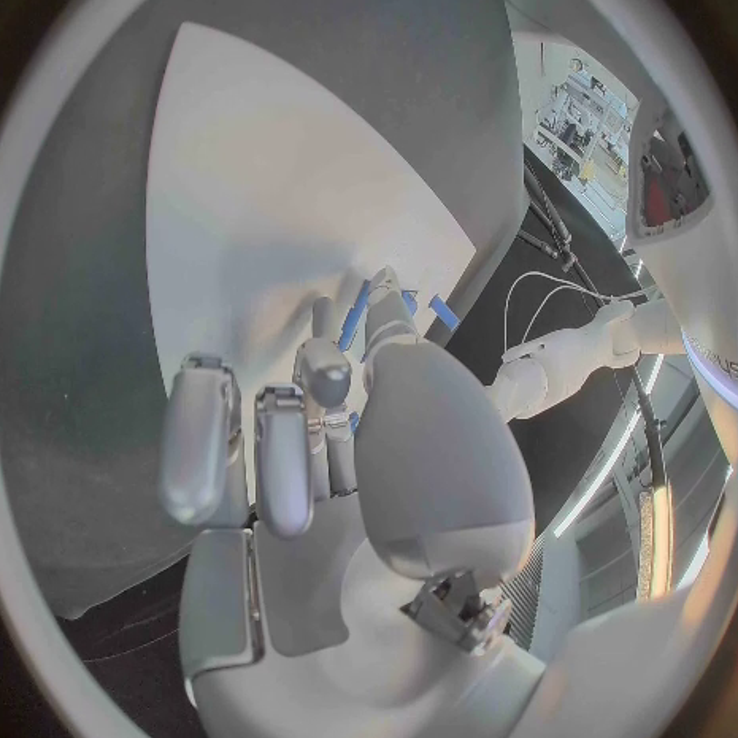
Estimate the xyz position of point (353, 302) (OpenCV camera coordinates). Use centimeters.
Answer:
(-1.1, -3.9, 15.2)

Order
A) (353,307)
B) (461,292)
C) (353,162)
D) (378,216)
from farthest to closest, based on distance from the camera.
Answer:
(461,292)
(353,307)
(378,216)
(353,162)

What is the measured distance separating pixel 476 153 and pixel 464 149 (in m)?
0.028

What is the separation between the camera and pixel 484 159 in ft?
0.510

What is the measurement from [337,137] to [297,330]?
0.090 meters

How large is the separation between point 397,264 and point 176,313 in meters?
0.150

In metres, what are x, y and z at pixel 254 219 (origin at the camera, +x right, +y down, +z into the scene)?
(-0.045, -0.047, 0.069)

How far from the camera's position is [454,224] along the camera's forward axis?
0.635 ft

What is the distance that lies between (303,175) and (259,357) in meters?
0.084

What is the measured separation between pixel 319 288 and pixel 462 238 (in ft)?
0.664

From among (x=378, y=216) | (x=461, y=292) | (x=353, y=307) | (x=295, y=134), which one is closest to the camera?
(x=295, y=134)

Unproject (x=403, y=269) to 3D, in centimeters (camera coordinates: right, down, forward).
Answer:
(3.0, -6.9, 17.6)

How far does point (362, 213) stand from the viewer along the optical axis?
10.7 cm

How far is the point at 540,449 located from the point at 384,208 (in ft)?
3.590

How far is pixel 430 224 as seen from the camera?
0.163 m

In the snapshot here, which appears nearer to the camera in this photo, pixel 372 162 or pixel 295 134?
pixel 295 134

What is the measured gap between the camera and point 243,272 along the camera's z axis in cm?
7.9

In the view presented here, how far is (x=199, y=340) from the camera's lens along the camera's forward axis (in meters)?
0.080

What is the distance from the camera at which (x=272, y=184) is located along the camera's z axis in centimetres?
6.5

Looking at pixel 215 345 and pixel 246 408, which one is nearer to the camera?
pixel 215 345

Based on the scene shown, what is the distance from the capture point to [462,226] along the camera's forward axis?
0.686 feet

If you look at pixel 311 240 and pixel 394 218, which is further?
pixel 394 218

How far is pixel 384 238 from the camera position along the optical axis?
0.439 ft
